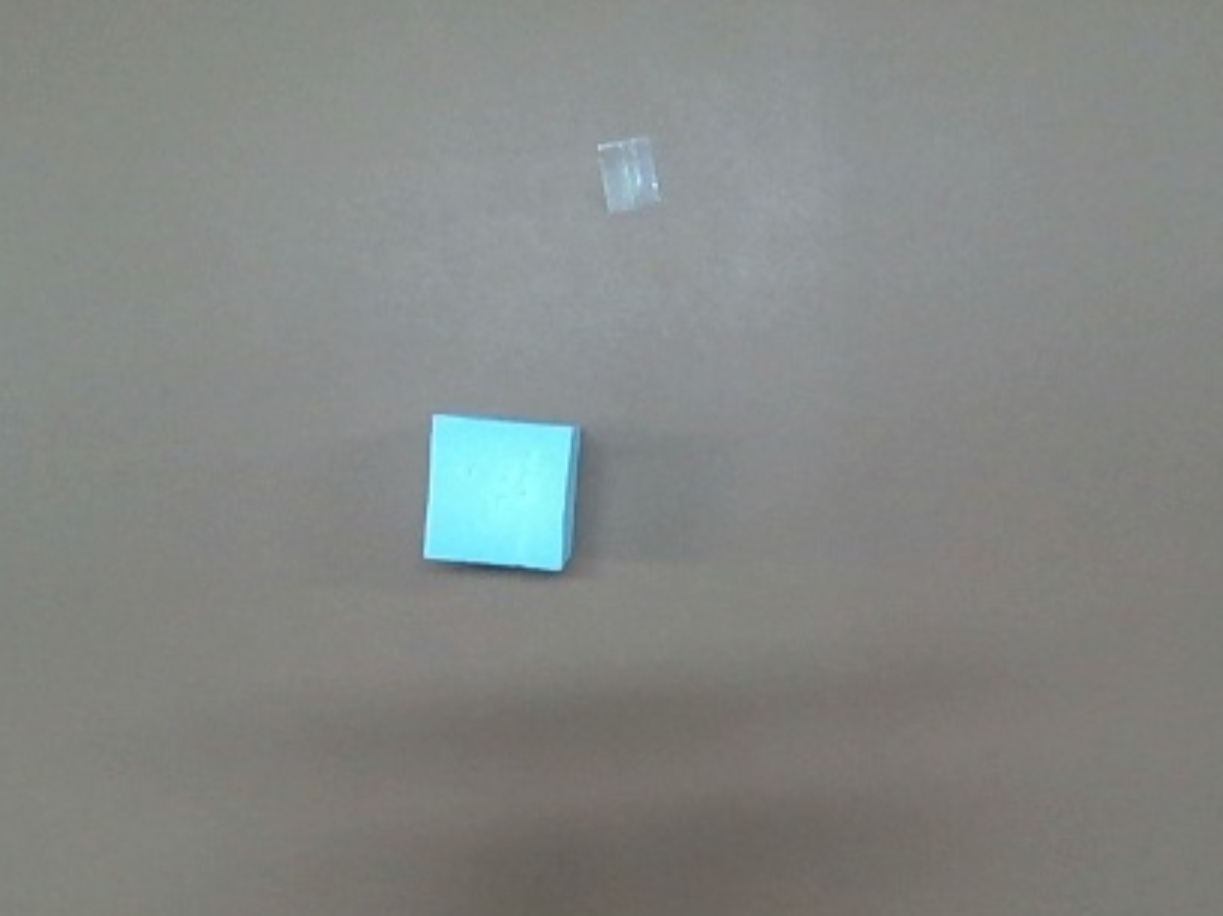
* **the sky-blue block range from camera (cm):** 49.4
* **estimated width of the sky-blue block (cm):** 6.0
